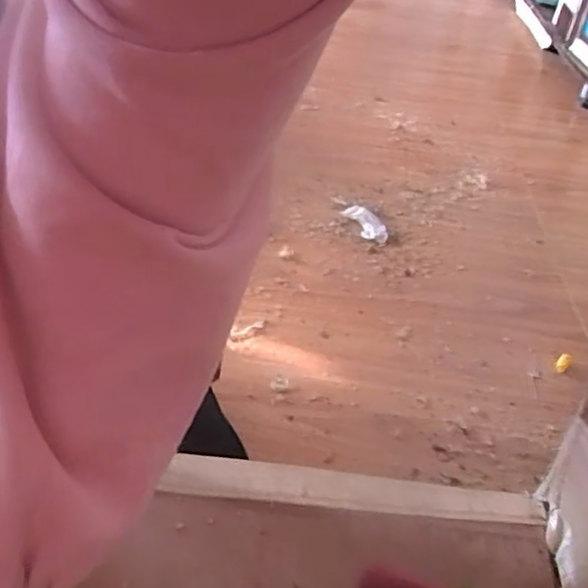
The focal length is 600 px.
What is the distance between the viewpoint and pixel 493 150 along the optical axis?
62.65 inches

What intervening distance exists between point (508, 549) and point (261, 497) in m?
0.233

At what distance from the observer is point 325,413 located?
87.2 centimetres

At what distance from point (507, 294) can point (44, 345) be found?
1.029 metres

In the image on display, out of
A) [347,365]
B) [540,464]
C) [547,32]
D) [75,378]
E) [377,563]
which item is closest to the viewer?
[75,378]

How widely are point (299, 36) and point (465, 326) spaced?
882mm

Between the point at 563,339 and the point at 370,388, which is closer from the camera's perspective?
the point at 370,388

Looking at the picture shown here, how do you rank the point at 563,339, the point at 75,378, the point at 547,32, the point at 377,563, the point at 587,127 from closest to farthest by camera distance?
the point at 75,378, the point at 377,563, the point at 563,339, the point at 587,127, the point at 547,32

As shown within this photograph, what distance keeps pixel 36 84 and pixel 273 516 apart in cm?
46.2

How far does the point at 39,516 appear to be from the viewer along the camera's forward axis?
24.6 cm

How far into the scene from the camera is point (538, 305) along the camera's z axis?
1.108 m

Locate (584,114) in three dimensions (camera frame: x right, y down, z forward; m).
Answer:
(1.002, -0.619, 1.992)

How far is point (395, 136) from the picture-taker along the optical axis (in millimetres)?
1598

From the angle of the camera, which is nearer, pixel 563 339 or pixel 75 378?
pixel 75 378

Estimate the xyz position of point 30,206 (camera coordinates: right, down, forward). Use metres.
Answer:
(-0.098, -0.033, 0.225)

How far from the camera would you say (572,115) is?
6.411ft

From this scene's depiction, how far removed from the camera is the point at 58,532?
255 mm

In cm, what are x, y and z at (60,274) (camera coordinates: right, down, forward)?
(-9.0, -0.8, 23.5)

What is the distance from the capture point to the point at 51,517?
25.0 cm

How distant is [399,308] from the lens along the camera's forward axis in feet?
3.382

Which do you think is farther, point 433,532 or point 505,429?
point 505,429

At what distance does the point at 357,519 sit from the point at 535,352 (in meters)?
0.561

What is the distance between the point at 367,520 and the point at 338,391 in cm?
33.1
